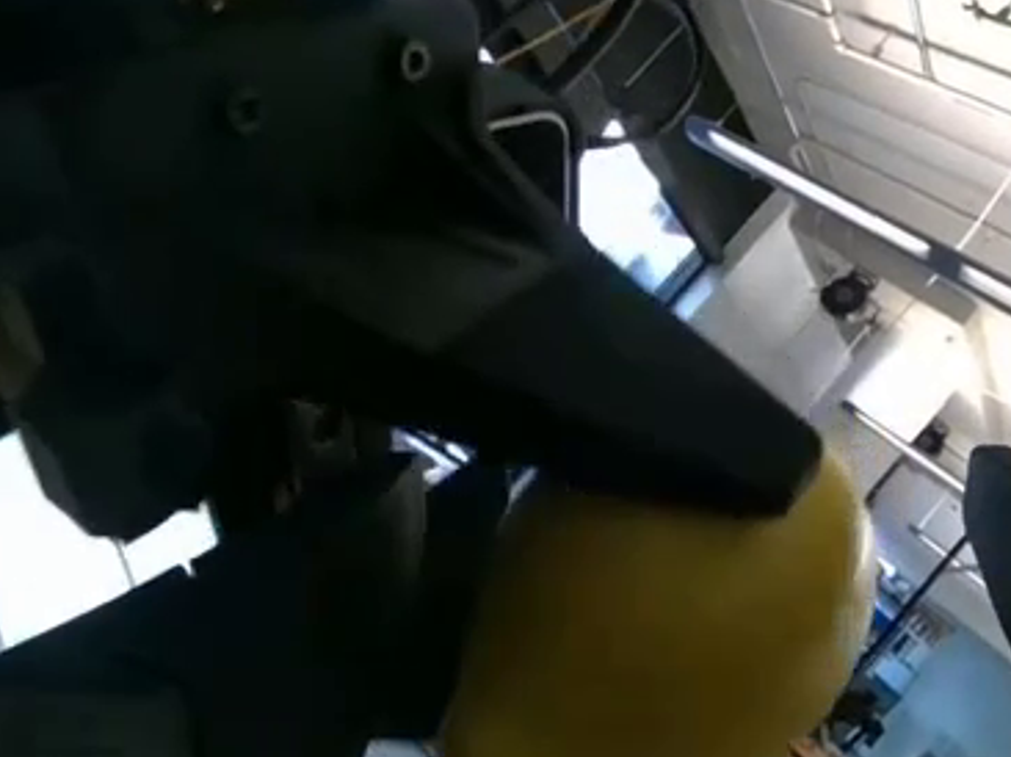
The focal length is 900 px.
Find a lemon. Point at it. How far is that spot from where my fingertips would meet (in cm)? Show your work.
Where the fingertips would meet: pixel (714, 476), depth ≈ 10.9 cm
Lemon: pixel (669, 628), depth ≈ 8.4 cm
Forward = object depth - fingertip depth = 8.4 - 10.9 = -2.5 cm
Right of the fingertips ≈ -0.7 cm
Down from the fingertips ≈ 1.0 cm
Total distance = √(forward² + right² + down²) = √((-2.5)² + (-0.7)² + 1.0²) = 2.8 cm
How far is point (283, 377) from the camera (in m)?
0.098
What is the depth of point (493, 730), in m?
0.086
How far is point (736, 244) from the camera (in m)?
5.361
